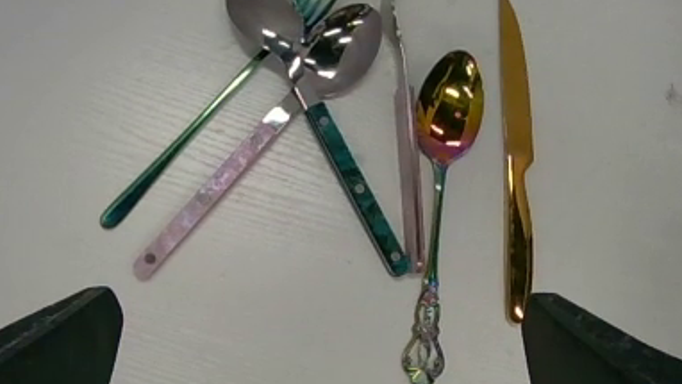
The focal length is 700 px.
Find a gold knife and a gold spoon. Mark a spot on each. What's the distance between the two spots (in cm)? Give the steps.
Gold knife: at (515, 66), depth ~ 45.4 cm
Gold spoon: at (450, 102), depth ~ 41.6 cm
Difference across the image ~ 5.6 cm
Depth difference = 45.4 - 41.6 = 3.8 cm
Straight-line distance = sqrt(difference across the image**2 + depth difference**2) = sqrt(5.6**2 + 3.8**2) = 6.8 cm
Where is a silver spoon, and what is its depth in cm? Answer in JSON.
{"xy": [336, 66], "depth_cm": 42.2}
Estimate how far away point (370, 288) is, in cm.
41.8
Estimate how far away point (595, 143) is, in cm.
45.5
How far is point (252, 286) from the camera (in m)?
0.409
